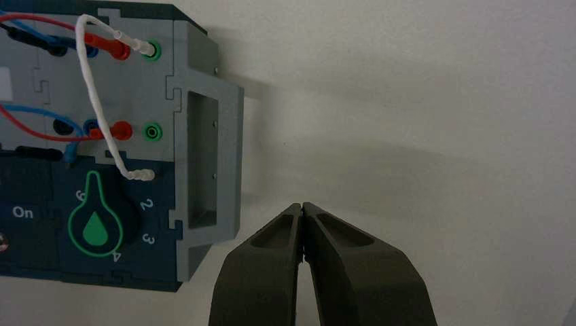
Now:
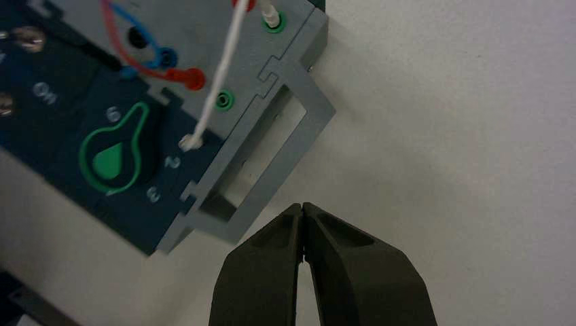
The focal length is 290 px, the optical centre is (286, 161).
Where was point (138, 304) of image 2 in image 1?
[46, 302]
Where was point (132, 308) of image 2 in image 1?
[42, 308]
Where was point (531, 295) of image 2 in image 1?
[341, 137]
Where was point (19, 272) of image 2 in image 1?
out of view
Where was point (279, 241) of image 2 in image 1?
on the gripper
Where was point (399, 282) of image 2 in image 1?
on the gripper
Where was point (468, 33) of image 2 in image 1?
out of view
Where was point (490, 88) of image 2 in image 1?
out of view
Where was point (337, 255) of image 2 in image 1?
on the gripper
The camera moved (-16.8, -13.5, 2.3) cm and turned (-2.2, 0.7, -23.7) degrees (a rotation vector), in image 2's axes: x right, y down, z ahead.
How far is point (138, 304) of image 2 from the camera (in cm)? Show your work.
Same point in image 1: (46, 302)
Lens distortion: small
With the camera's turn undone = (46, 302) rotated by (2.2, -0.7, 23.7) degrees = (8, 182)
Parallax in x = 8 - 138 = -130 px
Pixels from centre = 8 - 286 = -278 px
Depth = (focal length * move right - pixels from centre * move ahead) / parallax = (290 * (-16.8) - (-278) * 2.3) / (-130) = (-4872 - (-639.4)) / (-130) = -4232.6 / (-130) = 32.6 cm
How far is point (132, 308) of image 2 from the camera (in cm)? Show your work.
Same point in image 1: (42, 308)
Lens distortion: small
With the camera's turn undone = (42, 308) rotated by (2.2, -0.7, 23.7) degrees = (2, 186)
Parallax in x = 2 - 132 = -130 px
Pixels from centre = 2 - 286 = -284 px
Depth = (focal length * move right - pixels from centre * move ahead) / parallax = (290 * (-16.8) - (-284) * 2.3) / (-130) = (-4872 - (-653.2)) / (-130) = -4218.8 / (-130) = 32.5 cm
